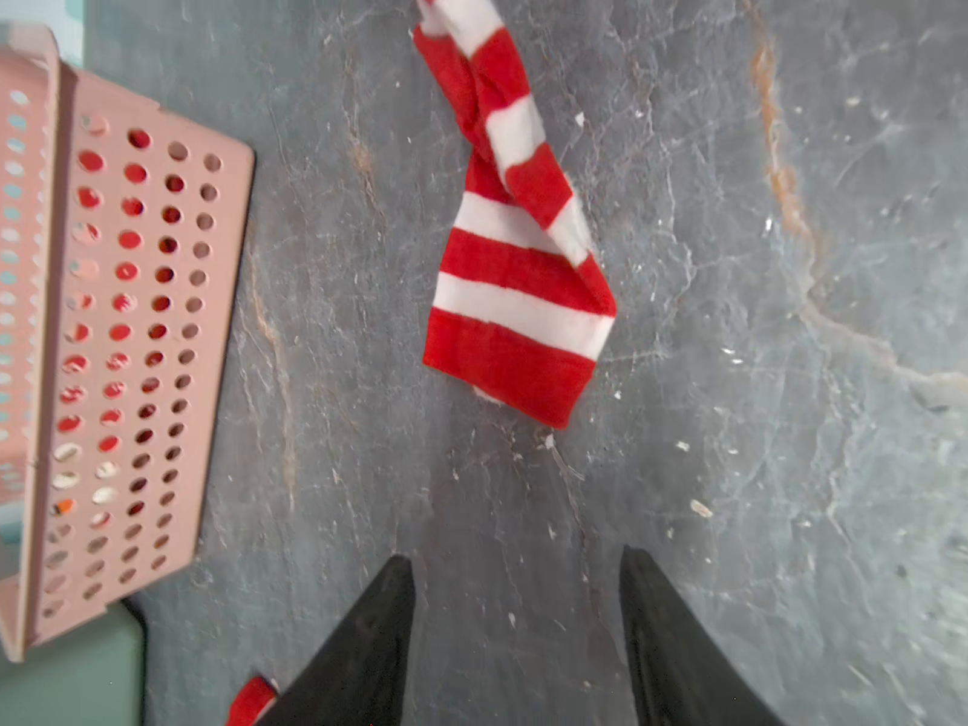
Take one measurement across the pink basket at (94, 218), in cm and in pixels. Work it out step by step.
True size ≈ 26.6 cm
Edge pixels: (82, 622), (101, 79)
Apparent size = √((101 - 82)² + (622 - 79)²) = 543 px
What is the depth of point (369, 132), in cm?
19.5
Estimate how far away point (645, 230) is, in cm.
13.6
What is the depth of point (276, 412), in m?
0.24
